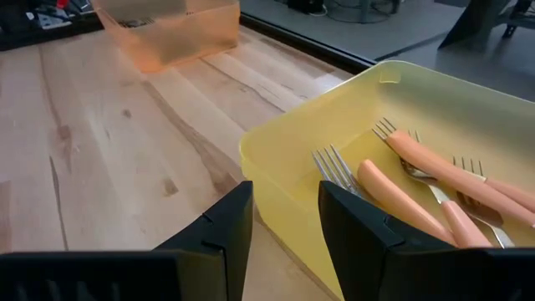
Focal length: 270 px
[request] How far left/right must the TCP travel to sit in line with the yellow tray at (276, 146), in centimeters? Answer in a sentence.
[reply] Compared with the fingertips, the yellow tray at (276, 146) sits off to the side by 0.4 centimeters left.
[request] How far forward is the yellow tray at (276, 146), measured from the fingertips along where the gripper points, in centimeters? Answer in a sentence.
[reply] The yellow tray at (276, 146) lies ahead of the gripper tips, along the gripper axis, by 8.9 centimeters.
